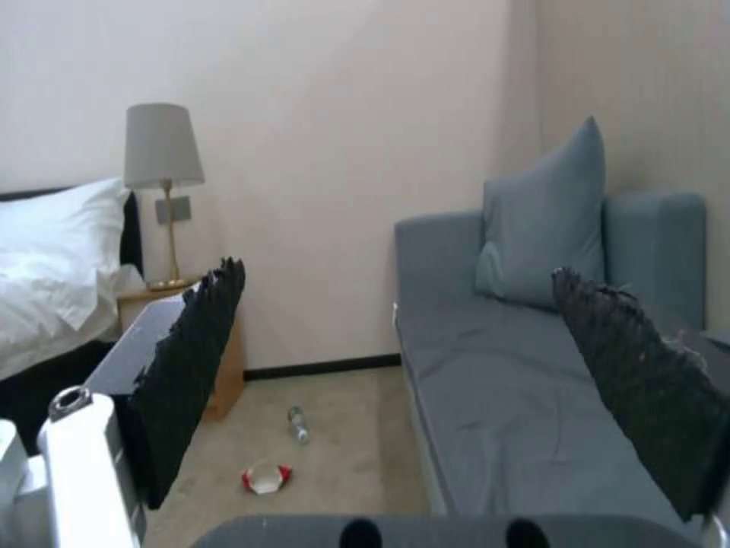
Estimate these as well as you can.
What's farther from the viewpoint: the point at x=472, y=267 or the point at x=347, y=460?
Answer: the point at x=472, y=267
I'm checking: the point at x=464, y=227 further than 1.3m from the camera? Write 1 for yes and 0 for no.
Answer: 1
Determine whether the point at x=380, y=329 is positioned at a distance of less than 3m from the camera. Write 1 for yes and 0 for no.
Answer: 1
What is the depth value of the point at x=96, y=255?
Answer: approximately 1.63m
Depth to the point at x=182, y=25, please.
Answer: approximately 1.82m
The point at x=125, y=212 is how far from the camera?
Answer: approximately 1.85m
